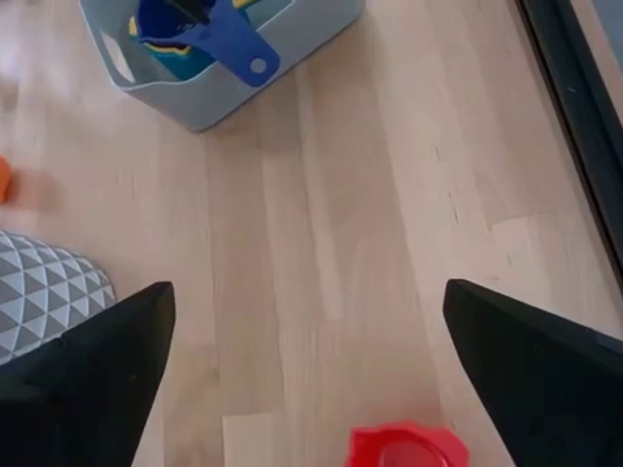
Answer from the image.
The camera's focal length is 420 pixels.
What depth does the camera see the point at (94, 205) at? Tell me briefly. About 363 mm from the camera.
If you stretched a string from the point at (207, 354) straight to the point at (334, 318), how long would it be? Tell me briefly. Estimated: 96 mm.
From this vantage point, how far off is the point at (207, 354)? Tell me briefly. Somewhere near 294 mm.
Which of the point at (334, 117) or the point at (478, 387) is the shorter distance from the camera? Answer in a sentence. The point at (478, 387) is nearer.
